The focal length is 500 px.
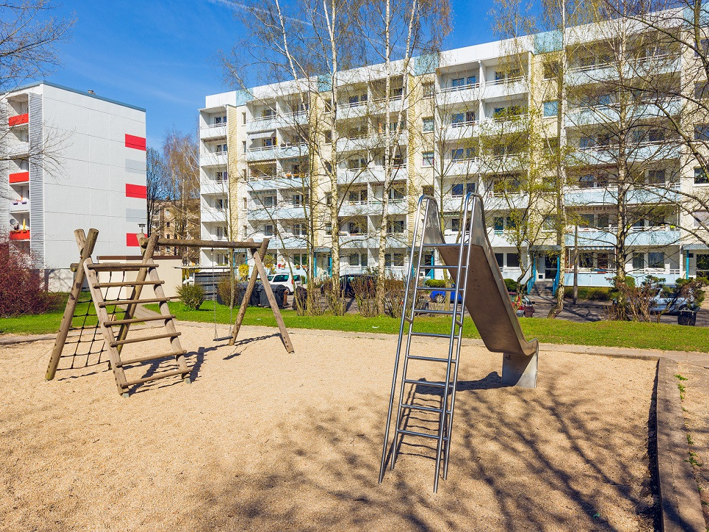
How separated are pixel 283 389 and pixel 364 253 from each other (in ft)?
94.9

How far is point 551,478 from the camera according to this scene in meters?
3.72

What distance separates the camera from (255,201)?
3674 cm

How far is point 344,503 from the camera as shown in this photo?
3289 mm

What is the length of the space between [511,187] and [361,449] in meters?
19.2

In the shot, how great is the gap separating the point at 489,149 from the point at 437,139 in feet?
7.67

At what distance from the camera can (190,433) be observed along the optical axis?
4622mm

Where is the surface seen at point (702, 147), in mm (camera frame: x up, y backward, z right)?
(5262, -22644, 15489)

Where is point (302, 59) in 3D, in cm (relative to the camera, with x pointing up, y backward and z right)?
(726, -1764, -184)

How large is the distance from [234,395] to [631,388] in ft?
15.8

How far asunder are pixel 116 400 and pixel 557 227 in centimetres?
1754

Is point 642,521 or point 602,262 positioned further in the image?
point 602,262

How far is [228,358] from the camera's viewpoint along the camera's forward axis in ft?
26.9

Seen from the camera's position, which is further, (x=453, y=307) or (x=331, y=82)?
(x=331, y=82)

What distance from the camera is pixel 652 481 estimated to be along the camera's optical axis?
143 inches

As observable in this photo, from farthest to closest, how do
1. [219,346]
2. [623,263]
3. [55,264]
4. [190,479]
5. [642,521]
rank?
[55,264] → [623,263] → [219,346] → [190,479] → [642,521]

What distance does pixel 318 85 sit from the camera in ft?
60.6

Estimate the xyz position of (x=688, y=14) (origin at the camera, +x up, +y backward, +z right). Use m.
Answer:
(9.22, -18.67, 12.27)

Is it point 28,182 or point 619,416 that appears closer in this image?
point 619,416

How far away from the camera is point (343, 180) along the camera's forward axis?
31.2m

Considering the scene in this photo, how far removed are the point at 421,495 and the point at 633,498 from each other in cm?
143

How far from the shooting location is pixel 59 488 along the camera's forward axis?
352cm

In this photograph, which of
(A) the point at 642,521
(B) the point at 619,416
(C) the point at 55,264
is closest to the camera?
(A) the point at 642,521
